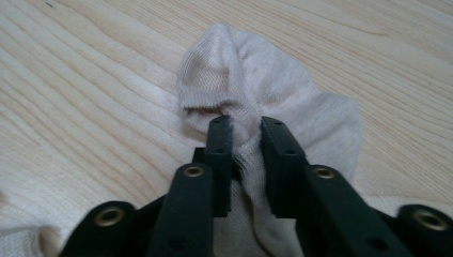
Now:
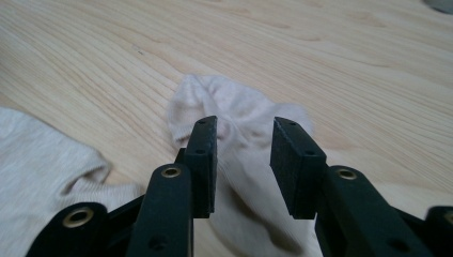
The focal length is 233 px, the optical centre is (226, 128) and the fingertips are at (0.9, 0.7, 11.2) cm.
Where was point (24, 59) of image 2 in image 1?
out of view
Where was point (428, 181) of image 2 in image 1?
[430, 190]
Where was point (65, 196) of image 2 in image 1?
out of view
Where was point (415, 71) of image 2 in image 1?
[416, 41]
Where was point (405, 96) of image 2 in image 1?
[405, 76]
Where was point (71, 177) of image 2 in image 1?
out of view
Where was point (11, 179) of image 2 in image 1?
out of view
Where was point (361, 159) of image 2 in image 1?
[355, 163]
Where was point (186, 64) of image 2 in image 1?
[120, 26]
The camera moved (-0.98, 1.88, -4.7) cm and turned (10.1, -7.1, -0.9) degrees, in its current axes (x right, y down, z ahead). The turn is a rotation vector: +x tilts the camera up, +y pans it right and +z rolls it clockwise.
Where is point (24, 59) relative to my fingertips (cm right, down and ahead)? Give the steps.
Same point in image 1: out of view, so can't triangulate
Depth by eye: about 20.2 cm
Right of the camera: about -17.7 cm
Down from the camera: about -6.0 cm
From the fingertips = (right, down, depth) - fingertips = (-17.7, -6.0, 20.2) - (0.9, 0.7, 11.2) = (-18.6, -6.7, 9.0) cm
Between the fingers? no
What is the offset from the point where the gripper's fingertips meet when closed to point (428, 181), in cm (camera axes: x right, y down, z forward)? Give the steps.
Same point in image 1: (430, 190)
Lens distortion: small
With the camera's turn undone = (430, 190) rotated by (-10.1, 7.1, 0.9) degrees = (505, 253)
Shift in x = 505 - 428 = 77 px
Pixels from centre = 505 - 226 = 279 px
Depth = (focal length * move right - pixels from centre * move ahead) / shift = (233 * (-0.98) - 279 * (-4.7)) / 77 = (-228.34 - (-1311.3)) / 77 = 1082.96 / 77 = 14.1 cm
Right of the camera: about 12.4 cm
Down from the camera: about 3.2 cm
From the fingertips = (right, down, depth) - fingertips = (12.4, 3.2, 14.1) - (0.9, 0.7, 11.2) = (11.5, 2.5, 2.9) cm
Between the fingers? no
